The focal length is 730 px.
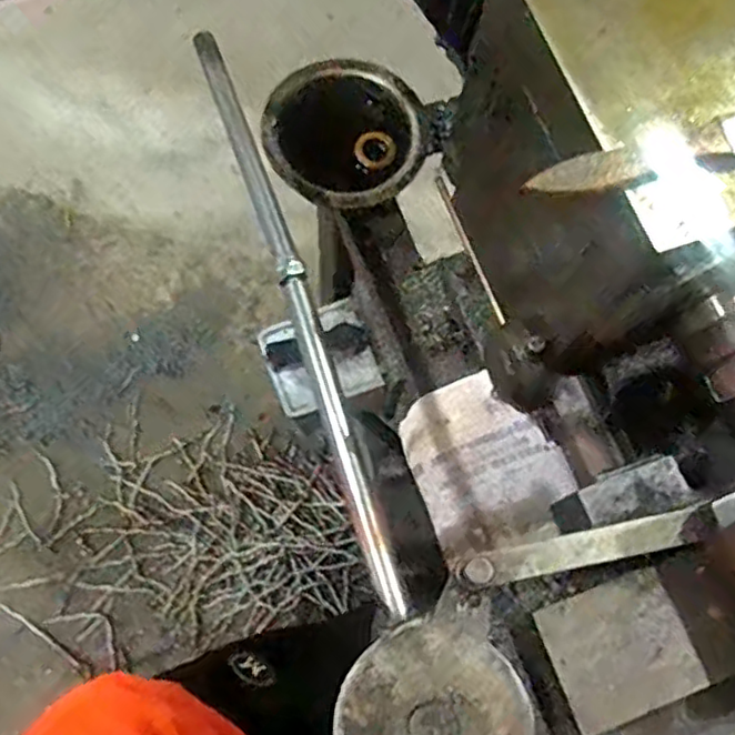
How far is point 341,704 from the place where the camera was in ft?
1.22

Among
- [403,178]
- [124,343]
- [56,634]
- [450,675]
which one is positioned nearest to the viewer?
[450,675]

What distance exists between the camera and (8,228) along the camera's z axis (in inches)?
55.98

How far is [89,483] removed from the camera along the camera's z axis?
49.57 inches

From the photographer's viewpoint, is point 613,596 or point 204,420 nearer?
point 613,596

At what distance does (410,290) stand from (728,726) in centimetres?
38.6

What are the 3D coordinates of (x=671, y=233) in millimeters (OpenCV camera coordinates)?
(130, -57, 313)

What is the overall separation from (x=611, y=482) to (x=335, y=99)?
38.5 cm

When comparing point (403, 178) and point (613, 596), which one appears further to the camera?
point (403, 178)

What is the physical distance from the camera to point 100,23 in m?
1.38

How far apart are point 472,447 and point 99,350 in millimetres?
964

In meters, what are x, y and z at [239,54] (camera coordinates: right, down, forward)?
(-0.269, -0.656, 1.545)

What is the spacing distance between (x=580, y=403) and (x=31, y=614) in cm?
107.8

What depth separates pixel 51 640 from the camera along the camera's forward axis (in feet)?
3.90

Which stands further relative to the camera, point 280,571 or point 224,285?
point 224,285

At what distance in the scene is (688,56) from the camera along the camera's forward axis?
0.36 meters

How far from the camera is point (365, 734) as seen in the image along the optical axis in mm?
365

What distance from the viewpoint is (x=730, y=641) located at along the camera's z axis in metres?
0.39

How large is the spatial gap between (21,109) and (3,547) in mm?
832

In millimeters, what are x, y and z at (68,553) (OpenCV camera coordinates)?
(-504, 313, 1226)

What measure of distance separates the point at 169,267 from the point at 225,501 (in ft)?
1.53

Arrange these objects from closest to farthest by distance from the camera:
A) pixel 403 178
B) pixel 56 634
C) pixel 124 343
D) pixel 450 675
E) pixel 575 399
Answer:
pixel 450 675 → pixel 575 399 → pixel 403 178 → pixel 56 634 → pixel 124 343

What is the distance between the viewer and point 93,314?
1.36 meters
